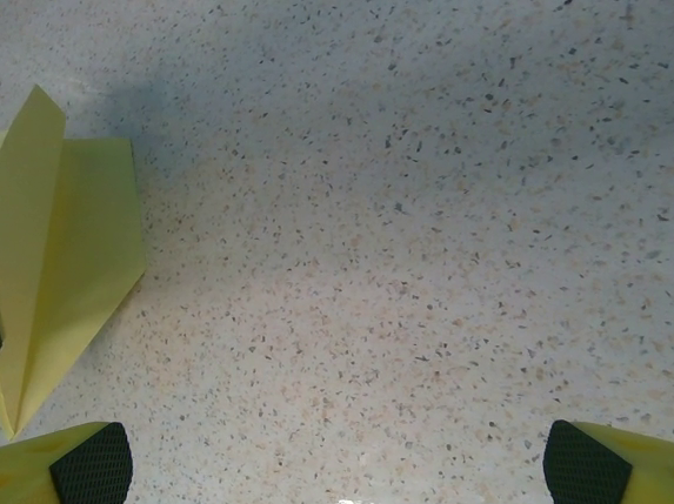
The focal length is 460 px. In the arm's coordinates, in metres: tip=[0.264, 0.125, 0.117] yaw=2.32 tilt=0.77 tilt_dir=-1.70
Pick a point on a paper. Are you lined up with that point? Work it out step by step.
Paper: at (53, 232)
Spot straight below the gripper: (481, 384)
Offset right in the image ≈ -0.238 m
Offset up in the image ≈ 0.083 m
Image right, in the arm's axes = (cos(yaw), sin(yaw)) = (cos(2.32), sin(2.32)) = (-0.681, 0.732)
Image up, in the arm's axes = (-sin(yaw), cos(yaw)) = (-0.732, -0.681)
Move = offset right × image right + offset up × image up = -0.238 × (-0.681, 0.732) + 0.083 × (-0.732, -0.681) = (0.101, -0.231) m
New position = tip + move = (0.264, 0.125) + (0.101, -0.231) = (0.365, -0.106) m
Length of the move = √(0.101² + (-0.231)²) = 0.252 m
Lined up (within 0.02 m)? 0.252 ≥ 0.02, so no
